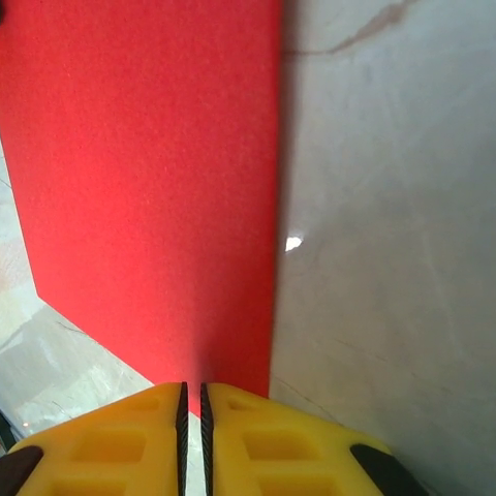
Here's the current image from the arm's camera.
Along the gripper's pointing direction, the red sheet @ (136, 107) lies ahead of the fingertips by 0.8 centimeters.
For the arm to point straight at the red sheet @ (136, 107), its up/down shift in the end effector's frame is 6.3 centimeters up.
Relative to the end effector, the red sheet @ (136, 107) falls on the left.
